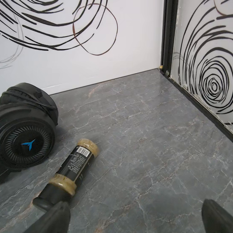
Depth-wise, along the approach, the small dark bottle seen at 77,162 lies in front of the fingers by 10.6 centimeters.
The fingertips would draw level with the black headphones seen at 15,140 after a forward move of 11.4 centimeters.
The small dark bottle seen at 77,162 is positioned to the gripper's left.
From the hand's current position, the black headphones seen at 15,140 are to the left.
